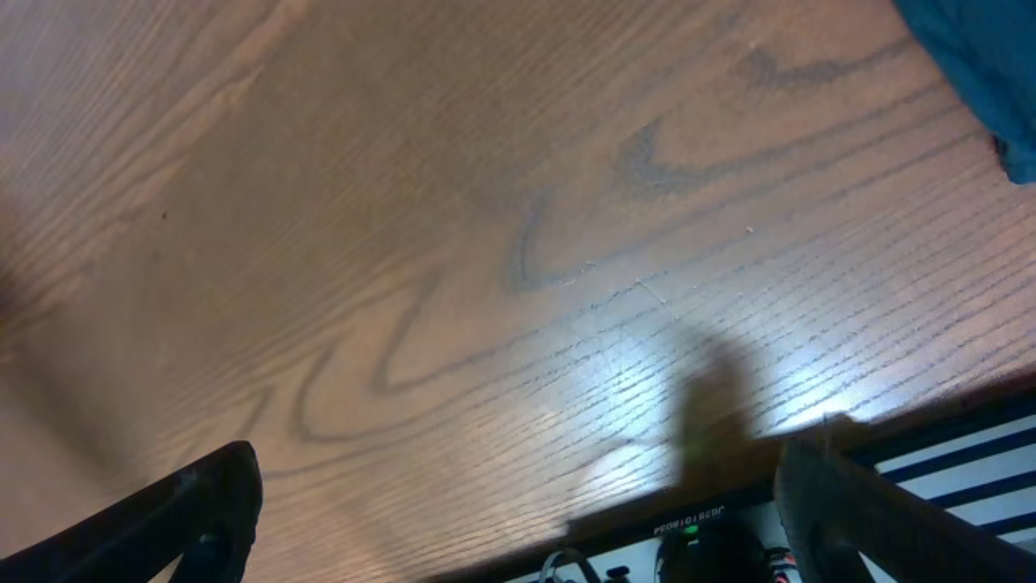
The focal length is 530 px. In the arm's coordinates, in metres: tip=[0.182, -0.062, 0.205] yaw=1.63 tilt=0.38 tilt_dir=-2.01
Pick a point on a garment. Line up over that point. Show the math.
Garment: at (976, 33)
Where the gripper would land: (644, 259)
Error right in the picture ~ 0.130 m
Error up in the picture ~ 0.107 m
Picture right, in the arm's axes = (cos(yaw), sin(yaw)) = (cos(1.63), sin(1.63)) = (-0.059, 0.998)
Picture up, in the arm's axes = (-sin(yaw), cos(yaw)) = (-0.998, -0.059)
Move = error right * picture right + error up * picture up = 0.130 * (-0.059, 0.998) + 0.107 * (-0.998, -0.059) = (-0.114, 0.123) m
New position = tip + move = (0.182, -0.062) + (-0.114, 0.123) = (0.068, 0.061) m
Length of the move = sqrt((-0.114)**2 + 0.123**2) = 0.168 m
Already lined up (within 0.02 m)? 0.168 >= 0.02, so no
